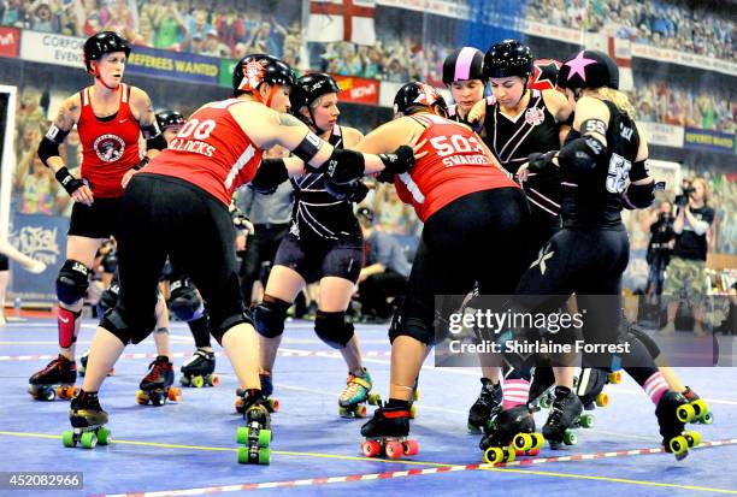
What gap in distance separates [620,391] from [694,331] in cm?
1210

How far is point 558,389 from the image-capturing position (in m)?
8.59

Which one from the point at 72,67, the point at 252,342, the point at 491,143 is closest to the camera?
the point at 252,342

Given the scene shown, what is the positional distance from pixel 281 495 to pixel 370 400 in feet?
14.5

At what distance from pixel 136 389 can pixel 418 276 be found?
3.95 m

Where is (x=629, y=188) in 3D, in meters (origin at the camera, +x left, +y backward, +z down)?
(-1.05, -8.26, -0.24)

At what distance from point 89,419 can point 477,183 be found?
1.67 m

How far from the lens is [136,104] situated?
10.4 metres

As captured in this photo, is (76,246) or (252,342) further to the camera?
(76,246)

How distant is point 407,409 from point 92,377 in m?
1.16

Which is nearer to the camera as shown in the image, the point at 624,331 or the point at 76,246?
the point at 624,331

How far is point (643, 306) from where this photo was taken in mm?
26469

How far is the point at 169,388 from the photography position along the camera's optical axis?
10.3 metres

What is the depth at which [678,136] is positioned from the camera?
36.2m

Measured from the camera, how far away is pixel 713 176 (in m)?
37.5

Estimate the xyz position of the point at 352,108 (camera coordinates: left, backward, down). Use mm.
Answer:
(223, -28172, -1913)

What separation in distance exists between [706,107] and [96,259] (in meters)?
19.3

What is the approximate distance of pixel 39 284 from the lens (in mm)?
21766

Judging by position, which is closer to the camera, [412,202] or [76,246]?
[412,202]

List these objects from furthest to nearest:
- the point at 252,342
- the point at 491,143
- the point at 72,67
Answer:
1. the point at 72,67
2. the point at 491,143
3. the point at 252,342

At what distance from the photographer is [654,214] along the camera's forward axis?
2531cm

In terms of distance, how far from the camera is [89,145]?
10.4 metres

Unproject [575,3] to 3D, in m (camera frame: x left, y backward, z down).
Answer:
(-3.39, -33.72, -4.03)
